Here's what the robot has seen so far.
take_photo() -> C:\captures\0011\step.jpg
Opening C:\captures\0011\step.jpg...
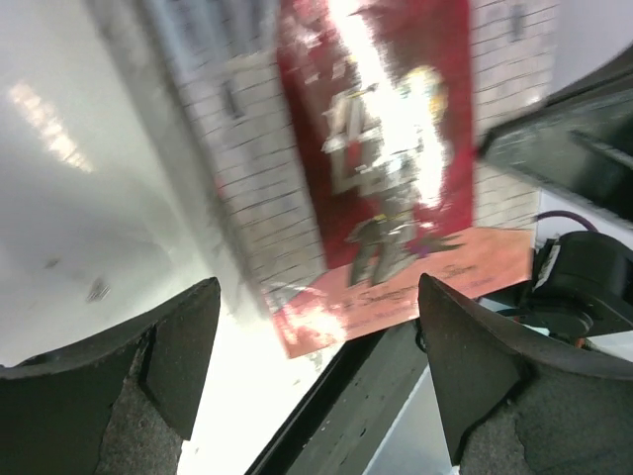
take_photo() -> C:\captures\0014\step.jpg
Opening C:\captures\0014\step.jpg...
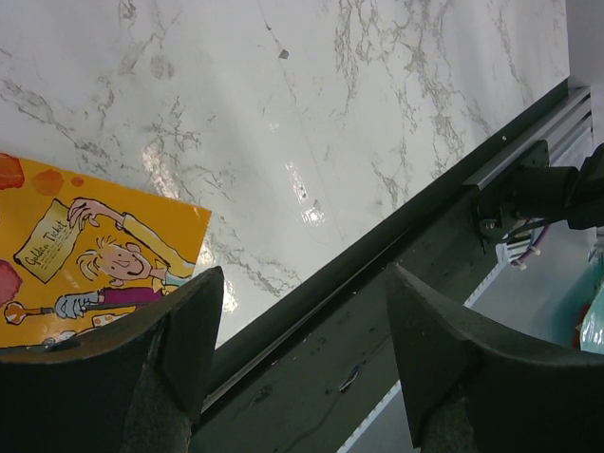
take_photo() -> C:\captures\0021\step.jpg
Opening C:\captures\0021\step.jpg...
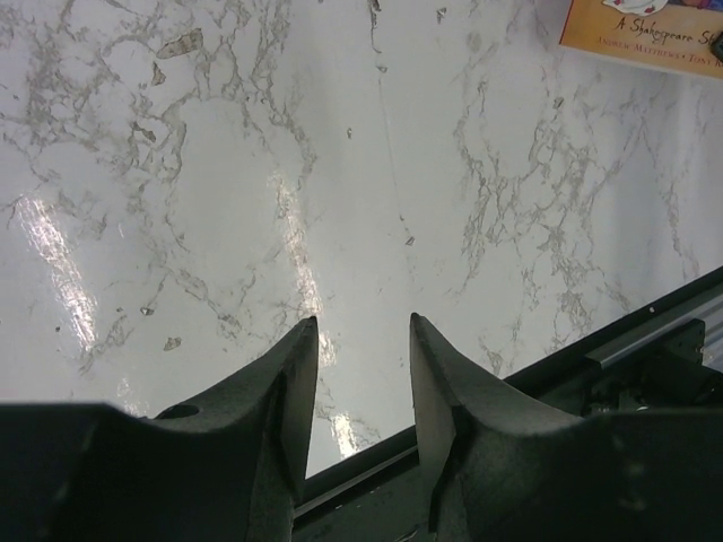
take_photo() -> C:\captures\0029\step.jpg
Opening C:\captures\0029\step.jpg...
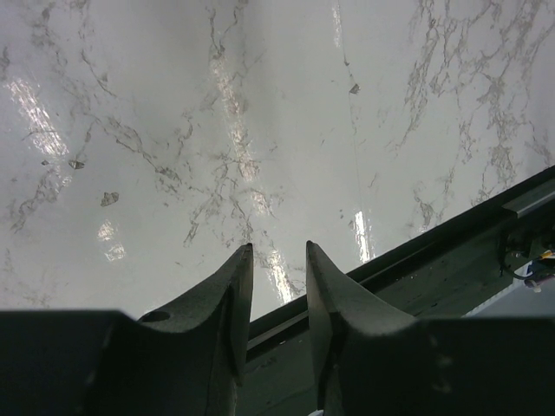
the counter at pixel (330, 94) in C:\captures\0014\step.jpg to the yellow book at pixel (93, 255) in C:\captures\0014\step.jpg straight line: 19.6cm.
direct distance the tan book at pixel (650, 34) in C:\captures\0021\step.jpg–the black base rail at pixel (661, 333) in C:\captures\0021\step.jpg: 34.4cm.
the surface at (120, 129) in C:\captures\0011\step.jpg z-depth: 12.9cm.
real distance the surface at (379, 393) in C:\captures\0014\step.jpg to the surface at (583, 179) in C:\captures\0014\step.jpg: 30.1cm.
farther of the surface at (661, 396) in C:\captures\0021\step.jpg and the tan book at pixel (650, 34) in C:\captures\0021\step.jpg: The surface at (661, 396) in C:\captures\0021\step.jpg.
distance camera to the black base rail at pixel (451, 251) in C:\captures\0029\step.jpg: 35.8cm.
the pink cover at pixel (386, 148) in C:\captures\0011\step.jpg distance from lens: 14.7cm.
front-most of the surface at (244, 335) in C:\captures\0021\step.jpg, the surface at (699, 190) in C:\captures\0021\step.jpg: The surface at (244, 335) in C:\captures\0021\step.jpg.
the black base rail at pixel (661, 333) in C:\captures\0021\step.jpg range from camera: 49.7cm.
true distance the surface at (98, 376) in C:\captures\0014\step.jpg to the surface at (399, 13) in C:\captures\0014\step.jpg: 35.0cm.
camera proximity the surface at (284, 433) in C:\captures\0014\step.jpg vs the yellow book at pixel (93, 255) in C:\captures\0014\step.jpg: The yellow book at pixel (93, 255) in C:\captures\0014\step.jpg.
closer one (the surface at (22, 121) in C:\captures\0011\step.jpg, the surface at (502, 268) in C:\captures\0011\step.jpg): The surface at (22, 121) in C:\captures\0011\step.jpg.
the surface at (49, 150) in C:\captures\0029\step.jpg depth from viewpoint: 17.2cm.
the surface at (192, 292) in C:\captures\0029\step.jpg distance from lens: 9.2cm.
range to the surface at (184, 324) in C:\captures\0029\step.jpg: 6.7cm.
